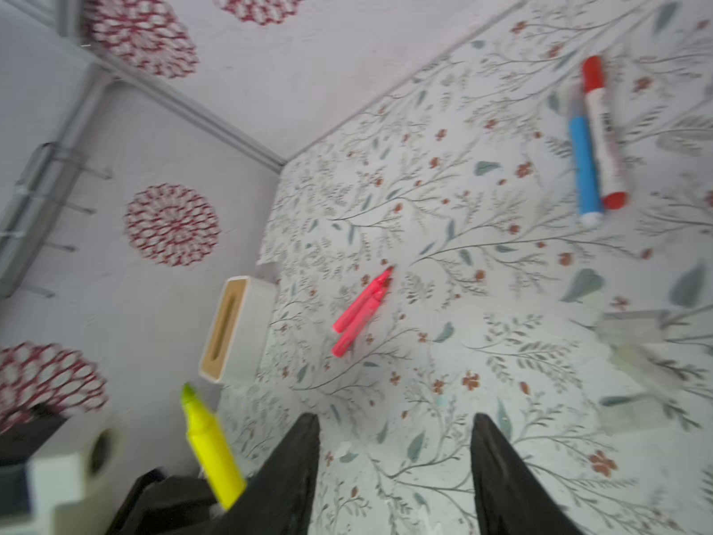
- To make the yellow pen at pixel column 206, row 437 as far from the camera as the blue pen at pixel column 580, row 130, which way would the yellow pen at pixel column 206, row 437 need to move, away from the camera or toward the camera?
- Away from the camera.
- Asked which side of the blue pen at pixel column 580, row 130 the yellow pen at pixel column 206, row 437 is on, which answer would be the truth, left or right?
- Left.
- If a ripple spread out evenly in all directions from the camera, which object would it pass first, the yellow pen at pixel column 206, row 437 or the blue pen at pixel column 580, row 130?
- The yellow pen.
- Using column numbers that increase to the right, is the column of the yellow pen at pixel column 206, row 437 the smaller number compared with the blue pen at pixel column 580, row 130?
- Yes.
